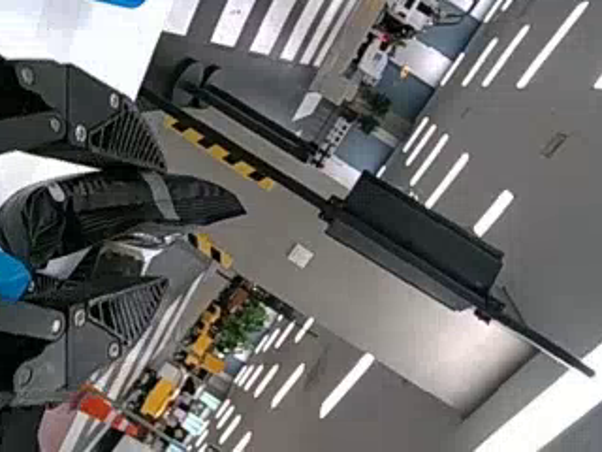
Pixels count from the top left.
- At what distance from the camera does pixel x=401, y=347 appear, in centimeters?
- About 252.3 cm
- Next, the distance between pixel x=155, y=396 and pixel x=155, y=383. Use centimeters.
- About 21.4 cm
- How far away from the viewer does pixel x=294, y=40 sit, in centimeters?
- About 383.0 cm
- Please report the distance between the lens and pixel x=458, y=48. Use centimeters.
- About 859.5 cm
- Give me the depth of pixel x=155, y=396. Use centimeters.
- About 657.4 cm
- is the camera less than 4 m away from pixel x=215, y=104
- Yes
